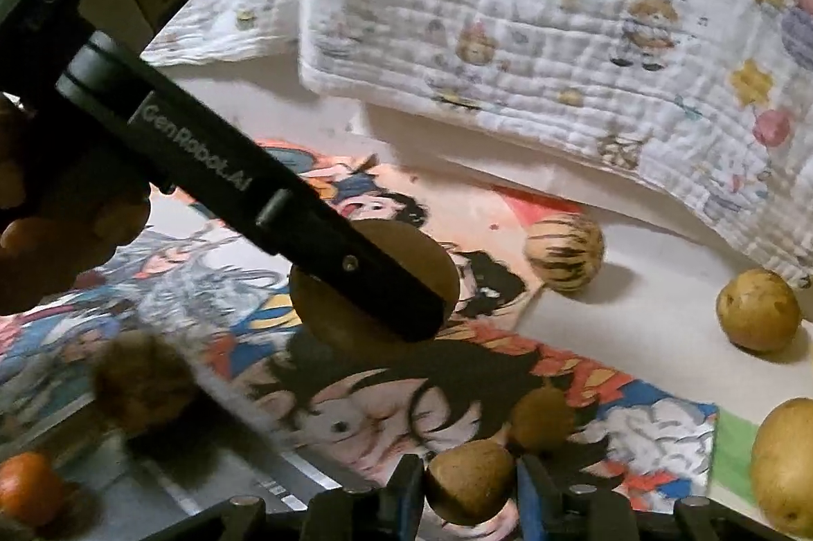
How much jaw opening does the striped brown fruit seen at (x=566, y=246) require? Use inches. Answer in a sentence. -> I'd estimate 2 inches.
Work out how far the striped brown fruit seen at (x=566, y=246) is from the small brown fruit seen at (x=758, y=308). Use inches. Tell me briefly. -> roughly 5 inches
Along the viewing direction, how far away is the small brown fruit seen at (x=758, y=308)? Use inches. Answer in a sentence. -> That's 11 inches.
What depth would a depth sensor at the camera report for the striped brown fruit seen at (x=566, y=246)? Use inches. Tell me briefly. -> About 12 inches.
